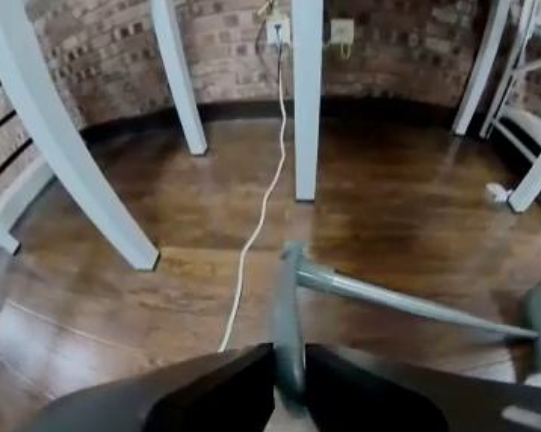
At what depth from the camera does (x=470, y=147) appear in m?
0.78

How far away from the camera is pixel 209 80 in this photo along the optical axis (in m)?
0.91

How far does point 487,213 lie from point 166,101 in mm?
1338

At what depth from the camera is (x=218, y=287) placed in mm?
465

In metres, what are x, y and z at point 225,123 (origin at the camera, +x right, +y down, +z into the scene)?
(-0.206, -0.427, 1.019)

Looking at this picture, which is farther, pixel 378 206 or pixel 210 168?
pixel 210 168

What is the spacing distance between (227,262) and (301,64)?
0.43 metres

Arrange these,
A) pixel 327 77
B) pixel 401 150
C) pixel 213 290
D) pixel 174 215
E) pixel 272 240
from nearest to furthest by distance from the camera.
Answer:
pixel 213 290, pixel 272 240, pixel 174 215, pixel 401 150, pixel 327 77

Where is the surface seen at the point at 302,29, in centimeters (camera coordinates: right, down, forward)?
(4.8, -31.3, 32.7)

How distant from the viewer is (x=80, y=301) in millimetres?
468

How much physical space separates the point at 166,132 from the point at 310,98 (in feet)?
2.81

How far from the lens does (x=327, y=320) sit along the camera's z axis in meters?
0.39

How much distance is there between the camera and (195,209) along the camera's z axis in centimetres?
64.1

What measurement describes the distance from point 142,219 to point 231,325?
42.9 cm

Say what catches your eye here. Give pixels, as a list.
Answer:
- dustpan handle (287,314)

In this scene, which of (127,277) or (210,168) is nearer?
(127,277)

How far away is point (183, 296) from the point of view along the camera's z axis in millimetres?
457

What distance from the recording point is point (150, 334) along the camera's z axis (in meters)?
0.40
